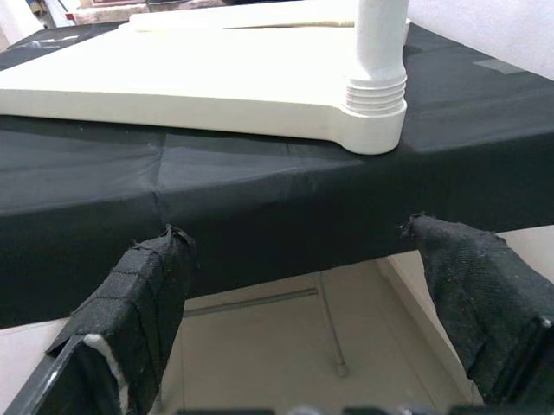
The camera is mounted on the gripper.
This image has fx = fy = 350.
> Which of these is closer to the viewer: the surface at x=523, y=268 or the surface at x=9, y=119?
The closer one is the surface at x=523, y=268.
> In this picture, how far from the camera is the surface at x=381, y=132? A rough figure will do.
Approximately 27 cm.
> From where this photo was taken, how far away is the surface at x=504, y=399? A rough figure will do.
The camera is 7 cm from the surface at x=504, y=399.
